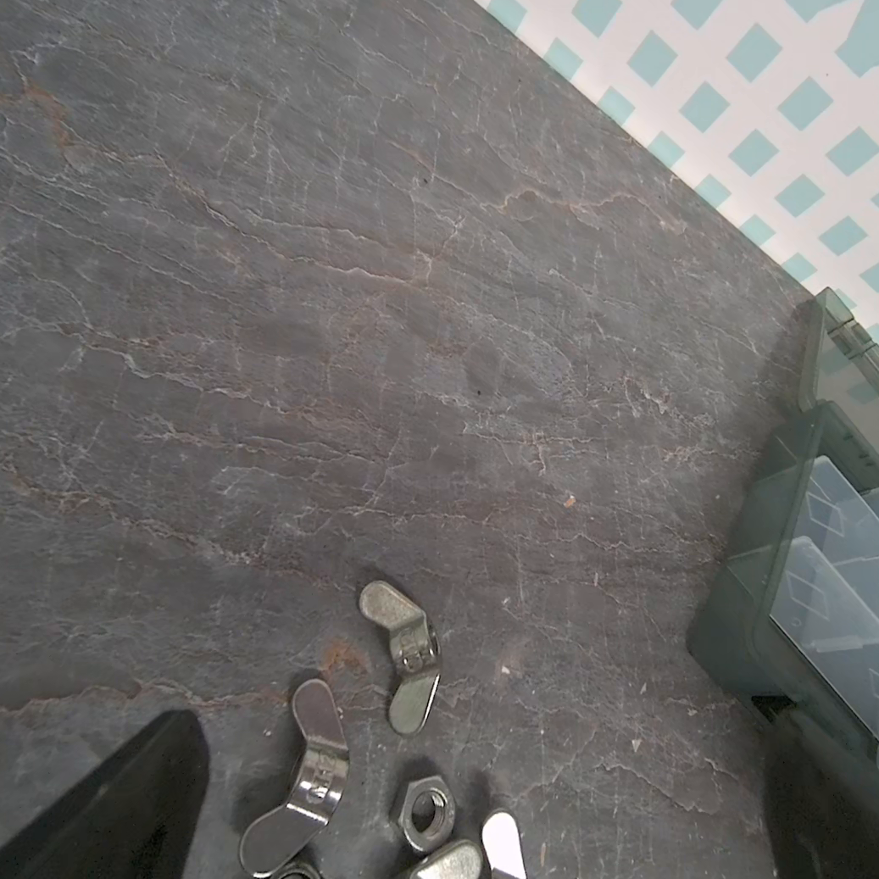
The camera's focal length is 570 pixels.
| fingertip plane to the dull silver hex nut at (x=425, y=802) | 2.8 inches |
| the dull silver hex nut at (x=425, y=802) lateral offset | left by 0.7 inches |
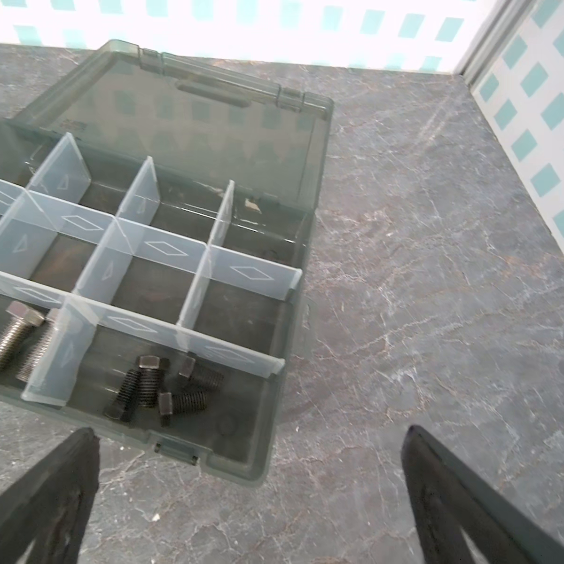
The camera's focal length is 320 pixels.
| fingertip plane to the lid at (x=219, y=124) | 13.6 inches |
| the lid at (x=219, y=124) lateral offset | left by 1.3 inches |
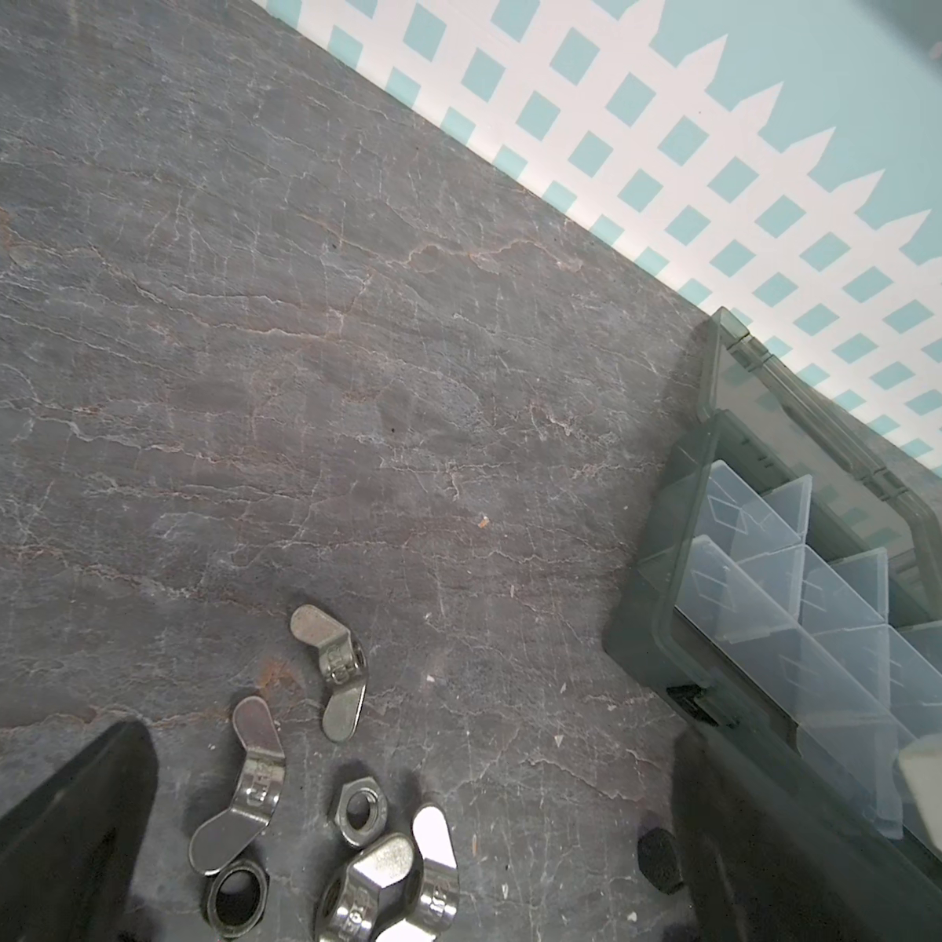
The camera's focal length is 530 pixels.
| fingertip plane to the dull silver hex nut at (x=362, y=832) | 2.6 inches |
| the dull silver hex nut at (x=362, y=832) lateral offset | left by 0.7 inches |
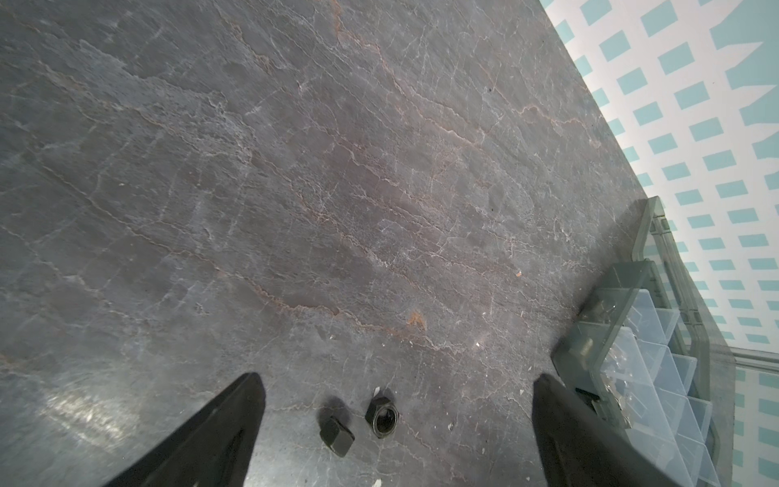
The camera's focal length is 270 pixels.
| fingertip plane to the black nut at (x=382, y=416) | 2.4 inches |
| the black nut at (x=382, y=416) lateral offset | left by 0.3 inches |
